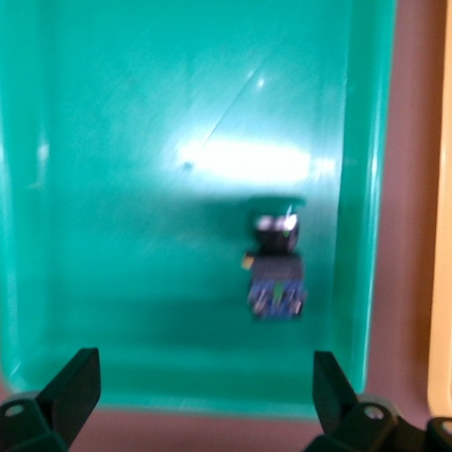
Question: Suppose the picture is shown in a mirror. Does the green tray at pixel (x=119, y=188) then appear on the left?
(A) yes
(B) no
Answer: B

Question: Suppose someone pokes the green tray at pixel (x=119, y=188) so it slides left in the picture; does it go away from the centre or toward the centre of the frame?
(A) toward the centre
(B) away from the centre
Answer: B

